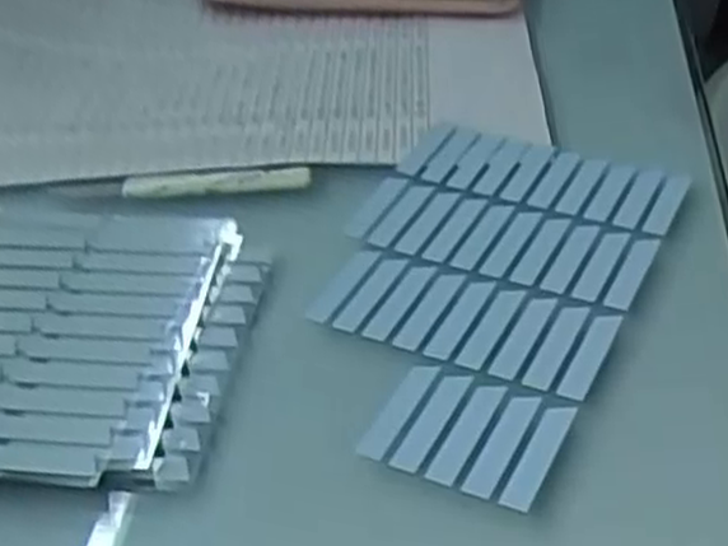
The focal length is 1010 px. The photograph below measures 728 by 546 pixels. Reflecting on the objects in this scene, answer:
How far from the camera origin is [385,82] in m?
0.489

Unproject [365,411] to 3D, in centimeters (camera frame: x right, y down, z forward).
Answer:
(0.1, 4.3, 31.0)

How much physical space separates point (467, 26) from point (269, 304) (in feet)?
0.751

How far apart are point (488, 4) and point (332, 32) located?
0.274 ft

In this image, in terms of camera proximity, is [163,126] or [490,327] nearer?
[490,327]

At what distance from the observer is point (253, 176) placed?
0.415 meters

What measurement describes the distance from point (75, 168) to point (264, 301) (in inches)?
5.33

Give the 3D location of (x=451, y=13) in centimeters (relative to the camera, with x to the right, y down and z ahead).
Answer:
(4.6, -13.6, 52.6)

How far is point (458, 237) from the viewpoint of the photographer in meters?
0.376

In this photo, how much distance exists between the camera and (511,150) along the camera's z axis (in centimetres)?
41.3

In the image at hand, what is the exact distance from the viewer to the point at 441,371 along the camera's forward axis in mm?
322

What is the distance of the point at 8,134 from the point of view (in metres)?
0.470

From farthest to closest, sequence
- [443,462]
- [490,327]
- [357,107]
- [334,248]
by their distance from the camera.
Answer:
[357,107] → [334,248] → [490,327] → [443,462]

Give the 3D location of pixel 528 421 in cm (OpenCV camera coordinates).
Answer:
(5.0, 4.5, 30.1)

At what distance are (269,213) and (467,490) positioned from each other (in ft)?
0.511

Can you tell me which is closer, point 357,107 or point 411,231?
point 411,231

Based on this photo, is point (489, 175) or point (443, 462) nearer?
point (443, 462)

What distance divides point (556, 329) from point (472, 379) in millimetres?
36

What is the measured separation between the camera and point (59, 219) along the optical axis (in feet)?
1.329

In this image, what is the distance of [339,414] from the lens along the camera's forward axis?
31.1cm

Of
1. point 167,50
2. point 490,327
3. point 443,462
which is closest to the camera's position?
point 443,462

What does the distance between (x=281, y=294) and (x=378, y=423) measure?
0.262 feet

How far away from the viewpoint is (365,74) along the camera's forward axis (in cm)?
49.0
